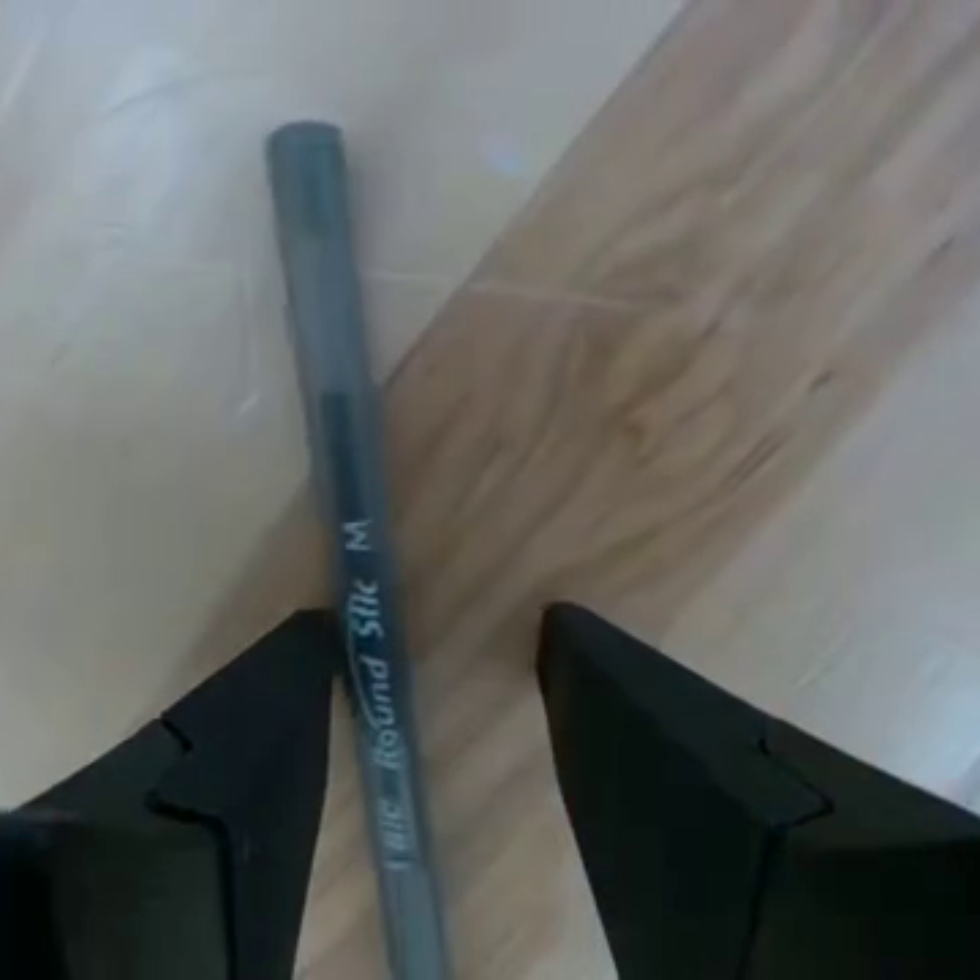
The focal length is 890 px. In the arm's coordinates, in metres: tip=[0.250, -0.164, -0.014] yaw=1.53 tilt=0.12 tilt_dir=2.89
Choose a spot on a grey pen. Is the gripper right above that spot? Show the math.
Grey pen: pixel (355, 545)
Spot straight below the gripper: (444, 653)
Gap right in the picture ~ -0.011 m
Gap up in the picture ~ 0.016 m
Picture right, in the arm's axes = (cos(yaw), sin(yaw)) = (cos(1.53), sin(1.53)) = (0.041, 0.999)
Picture up, in the arm's axes = (-sin(yaw), cos(yaw)) = (-0.999, 0.041)
Move = gap right * picture right + gap up * picture up = -0.011 * (0.041, 0.999) + 0.016 * (-0.999, 0.041) = (-0.016, -0.010) m
New position = tip + move = (0.250, -0.164) + (-0.016, -0.010) = (0.234, -0.174) m
Length of the move = sqrt((-0.016)**2 + (-0.010)**2) = 0.019 m
Lined up (within 0.02 m)? 0.019 < 0.02, so yes
